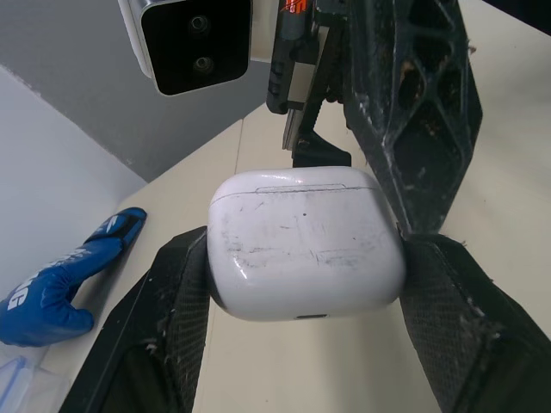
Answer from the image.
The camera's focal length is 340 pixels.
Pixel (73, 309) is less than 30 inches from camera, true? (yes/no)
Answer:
Yes.
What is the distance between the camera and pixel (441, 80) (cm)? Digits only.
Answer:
6.2
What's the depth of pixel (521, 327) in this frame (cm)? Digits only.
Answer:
5.8
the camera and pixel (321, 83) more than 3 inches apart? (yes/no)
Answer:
Yes.
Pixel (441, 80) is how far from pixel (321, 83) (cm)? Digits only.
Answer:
5.6
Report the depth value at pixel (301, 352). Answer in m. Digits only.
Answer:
0.211
